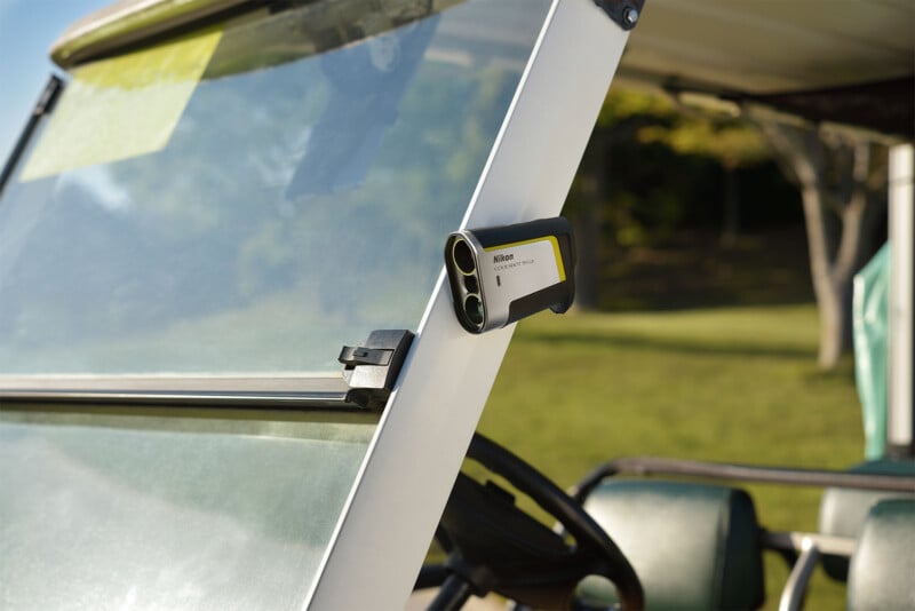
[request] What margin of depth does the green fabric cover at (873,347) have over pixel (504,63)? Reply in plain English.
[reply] Along the optical axis, the green fabric cover at (873,347) is offset behind pixel (504,63) by 2.68 m.
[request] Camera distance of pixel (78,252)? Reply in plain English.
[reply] The camera sees pixel (78,252) at a depth of 2.31 m.
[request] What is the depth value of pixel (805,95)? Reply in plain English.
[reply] Pixel (805,95) appears at a camera distance of 3.49 m.
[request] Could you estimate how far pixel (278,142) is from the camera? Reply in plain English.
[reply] From the lens, pixel (278,142) is about 2.23 m away.
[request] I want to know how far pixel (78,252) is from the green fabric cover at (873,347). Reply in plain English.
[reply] The distance separating pixel (78,252) and the green fabric cover at (873,347) is roughly 2.98 m.
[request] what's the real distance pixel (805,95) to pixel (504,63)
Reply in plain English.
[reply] The estimated distance from pixel (504,63) to pixel (805,95) is 1.55 m.
